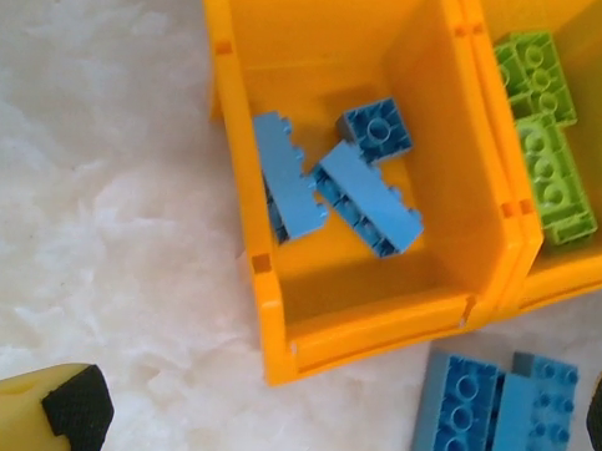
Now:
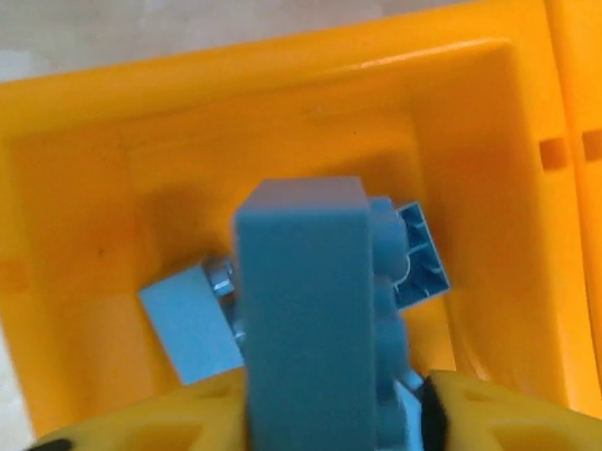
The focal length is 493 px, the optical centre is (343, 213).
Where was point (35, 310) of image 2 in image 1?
[234, 64]
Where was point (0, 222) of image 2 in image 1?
[222, 24]
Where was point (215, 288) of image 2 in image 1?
[284, 128]
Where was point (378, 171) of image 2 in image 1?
[366, 95]
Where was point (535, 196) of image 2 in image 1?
[453, 47]
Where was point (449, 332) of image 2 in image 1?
[413, 190]
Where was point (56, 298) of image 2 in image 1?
[240, 65]
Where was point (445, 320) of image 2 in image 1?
[410, 183]
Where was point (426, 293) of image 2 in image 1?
[400, 148]
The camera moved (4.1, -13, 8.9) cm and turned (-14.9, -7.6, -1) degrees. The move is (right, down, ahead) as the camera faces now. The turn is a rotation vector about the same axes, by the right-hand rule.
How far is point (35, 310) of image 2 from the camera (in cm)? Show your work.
Match in image 1: (234, 64)
Lens distortion: small
Without the rotation = (234, 64) rotated by (14.9, 7.6, 1) degrees = (296, -88)
Disparity in y = -88 - 310 = -398 px
Pixels from centre = -88 - 213 = -301 px
Depth = (focal length * move down - pixels from centre * move ahead) / disparity = (493 * (-13) - (-301) * 8.9) / (-398) = (-6409 - (-2678.9)) / (-398) = -3730.1 / (-398) = 9.4 cm
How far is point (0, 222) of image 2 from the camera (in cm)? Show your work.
Match in image 1: (222, 24)
Lens distortion: small
Without the rotation = (222, 24) rotated by (14.9, 7.6, 1) degrees = (282, -138)
Disparity in y = -138 - 222 = -360 px
Pixels from centre = -138 - 213 = -351 px
Depth = (focal length * move down - pixels from centre * move ahead) / disparity = (493 * (-13) - (-351) * 8.9) / (-360) = (-6409 - (-3123.9)) / (-360) = -3285.1 / (-360) = 9.1 cm
